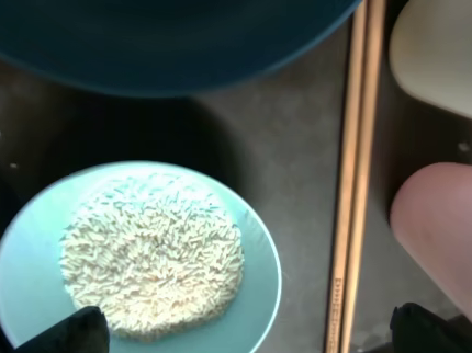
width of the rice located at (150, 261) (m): 0.093
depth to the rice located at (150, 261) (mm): 192
